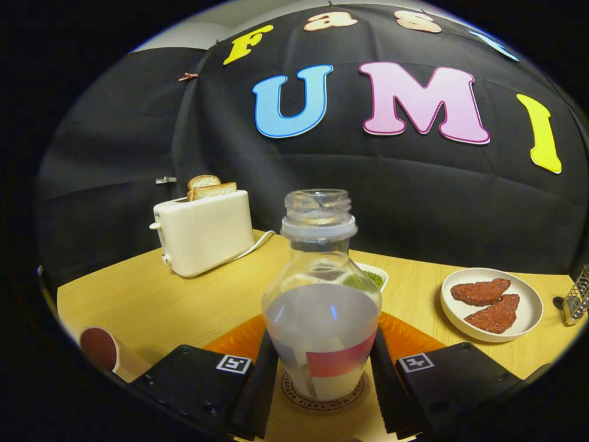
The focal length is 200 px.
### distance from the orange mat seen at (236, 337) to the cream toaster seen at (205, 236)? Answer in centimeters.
32.2

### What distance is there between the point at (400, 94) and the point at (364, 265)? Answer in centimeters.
50.4

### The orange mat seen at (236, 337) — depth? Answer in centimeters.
9.6

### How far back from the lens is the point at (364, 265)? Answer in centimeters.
36.2

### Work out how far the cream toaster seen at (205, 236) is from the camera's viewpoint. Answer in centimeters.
38.0

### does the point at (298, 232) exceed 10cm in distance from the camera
no

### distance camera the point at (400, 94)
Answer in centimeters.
37.0

